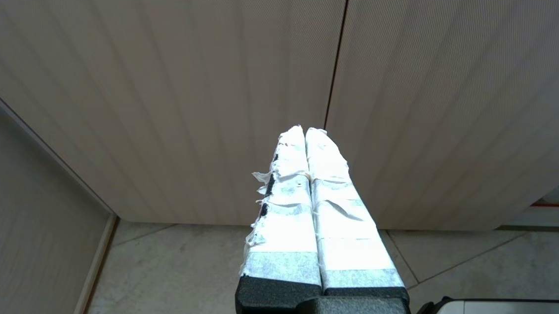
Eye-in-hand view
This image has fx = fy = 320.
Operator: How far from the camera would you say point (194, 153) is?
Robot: 19.8in
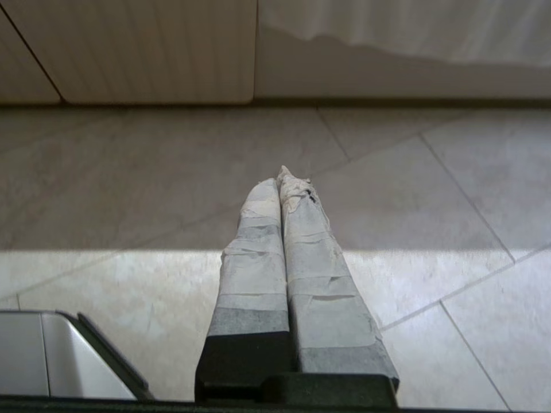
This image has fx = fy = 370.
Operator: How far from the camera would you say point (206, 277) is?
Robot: 27.9in
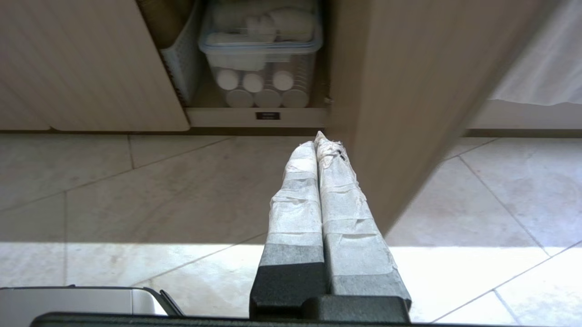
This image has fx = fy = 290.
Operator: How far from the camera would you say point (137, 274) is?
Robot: 27.7in
